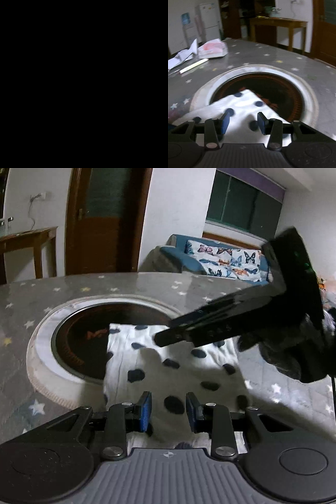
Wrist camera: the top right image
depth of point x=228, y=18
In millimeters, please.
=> 3297 millimeters.
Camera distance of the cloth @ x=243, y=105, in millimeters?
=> 200 millimeters.
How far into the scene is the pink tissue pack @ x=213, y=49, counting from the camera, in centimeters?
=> 42.0 centimeters.
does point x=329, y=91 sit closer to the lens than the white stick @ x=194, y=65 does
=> Yes.
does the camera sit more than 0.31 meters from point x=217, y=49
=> Yes.
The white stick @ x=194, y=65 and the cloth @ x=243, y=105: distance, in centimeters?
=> 33.2 centimeters.
